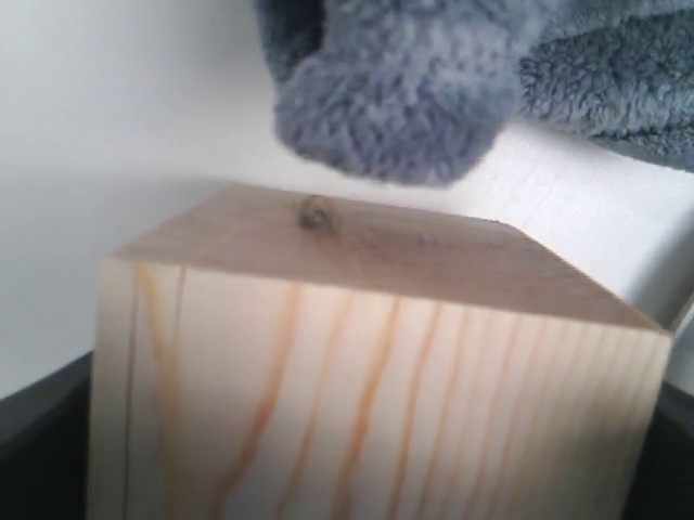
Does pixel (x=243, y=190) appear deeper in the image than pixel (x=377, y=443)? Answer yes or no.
yes
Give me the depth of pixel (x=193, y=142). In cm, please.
16
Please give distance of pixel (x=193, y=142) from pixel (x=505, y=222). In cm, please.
10
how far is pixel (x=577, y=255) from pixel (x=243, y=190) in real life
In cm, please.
11
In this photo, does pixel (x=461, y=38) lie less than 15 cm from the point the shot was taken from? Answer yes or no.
yes
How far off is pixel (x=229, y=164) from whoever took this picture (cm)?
16
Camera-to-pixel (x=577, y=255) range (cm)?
17
